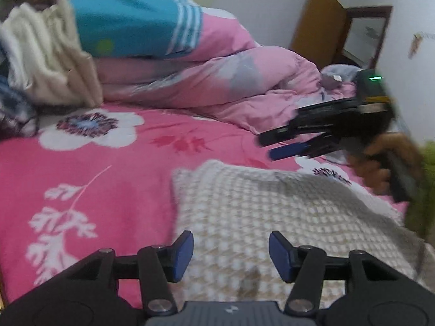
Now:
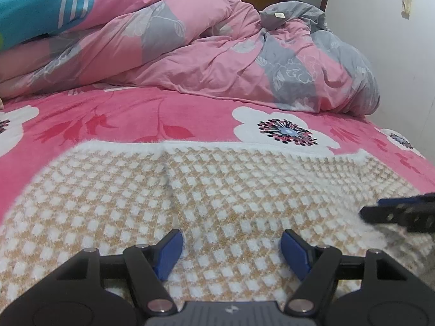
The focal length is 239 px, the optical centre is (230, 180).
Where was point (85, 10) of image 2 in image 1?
[191, 47]
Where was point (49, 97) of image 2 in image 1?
[147, 111]
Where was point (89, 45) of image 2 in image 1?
[189, 77]
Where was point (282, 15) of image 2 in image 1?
[339, 78]
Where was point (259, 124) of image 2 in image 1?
[314, 170]
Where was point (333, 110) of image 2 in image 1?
hidden
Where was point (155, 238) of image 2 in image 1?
[274, 218]
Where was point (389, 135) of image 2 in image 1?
hidden
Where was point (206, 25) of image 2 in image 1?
[278, 79]
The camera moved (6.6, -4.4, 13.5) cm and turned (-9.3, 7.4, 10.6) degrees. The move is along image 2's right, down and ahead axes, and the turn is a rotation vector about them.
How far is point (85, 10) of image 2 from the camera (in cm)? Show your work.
Match in image 1: (191, 47)
Lens distortion: too large to triangulate
Depth by eye ≈ 33.1 cm
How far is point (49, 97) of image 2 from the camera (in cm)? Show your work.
Match in image 1: (147, 111)
Lens distortion: too large to triangulate
Depth by eye ≈ 37.7 cm
